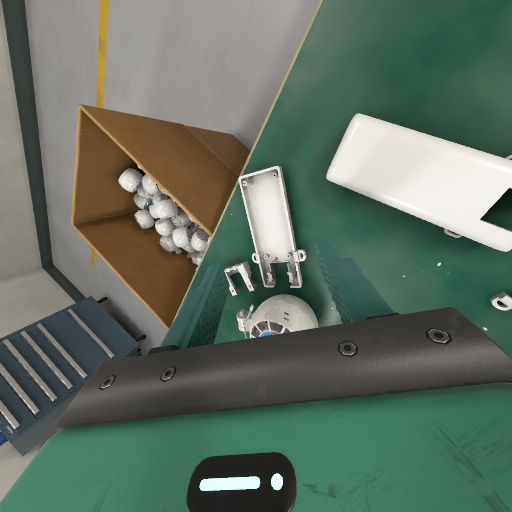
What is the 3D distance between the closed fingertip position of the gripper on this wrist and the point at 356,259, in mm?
89

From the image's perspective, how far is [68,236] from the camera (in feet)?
6.927

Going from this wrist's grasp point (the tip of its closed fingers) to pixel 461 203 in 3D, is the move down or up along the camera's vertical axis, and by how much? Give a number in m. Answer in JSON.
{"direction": "up", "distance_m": 0.037}

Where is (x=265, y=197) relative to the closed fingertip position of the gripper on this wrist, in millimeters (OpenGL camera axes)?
(-1, 63, -57)

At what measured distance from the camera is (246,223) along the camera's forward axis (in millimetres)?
231

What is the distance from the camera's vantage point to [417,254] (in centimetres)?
16.9

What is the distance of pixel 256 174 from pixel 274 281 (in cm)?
11.1

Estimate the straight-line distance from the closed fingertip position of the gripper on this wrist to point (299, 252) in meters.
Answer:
0.065

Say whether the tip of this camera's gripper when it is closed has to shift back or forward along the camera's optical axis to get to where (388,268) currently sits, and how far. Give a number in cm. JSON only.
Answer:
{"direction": "forward", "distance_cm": 3.0}

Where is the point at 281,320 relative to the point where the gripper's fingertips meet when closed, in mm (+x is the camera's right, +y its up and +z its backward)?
(13, -52, -43)

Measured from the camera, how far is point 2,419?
131.3 cm

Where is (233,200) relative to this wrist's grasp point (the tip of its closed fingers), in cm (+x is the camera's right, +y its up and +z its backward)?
(-3.4, 6.5, -7.6)

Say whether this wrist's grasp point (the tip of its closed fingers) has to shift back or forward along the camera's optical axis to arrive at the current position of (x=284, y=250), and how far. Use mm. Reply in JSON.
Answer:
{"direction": "forward", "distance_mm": 68}

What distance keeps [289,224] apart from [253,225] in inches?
1.61

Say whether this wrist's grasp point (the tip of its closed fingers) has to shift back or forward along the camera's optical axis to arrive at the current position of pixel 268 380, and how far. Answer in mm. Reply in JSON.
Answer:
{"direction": "back", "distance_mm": 100}

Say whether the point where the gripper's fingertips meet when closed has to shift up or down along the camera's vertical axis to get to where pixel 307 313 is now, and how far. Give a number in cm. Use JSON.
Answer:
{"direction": "down", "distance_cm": 4.9}

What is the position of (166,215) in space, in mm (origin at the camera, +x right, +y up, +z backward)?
(-283, 128, -679)

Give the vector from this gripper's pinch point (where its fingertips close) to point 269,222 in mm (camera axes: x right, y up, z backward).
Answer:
(4, 40, -64)

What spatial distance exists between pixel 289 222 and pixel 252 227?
41 mm

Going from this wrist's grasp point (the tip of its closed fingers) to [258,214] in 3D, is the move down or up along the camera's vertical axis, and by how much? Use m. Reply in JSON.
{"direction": "up", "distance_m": 0.049}
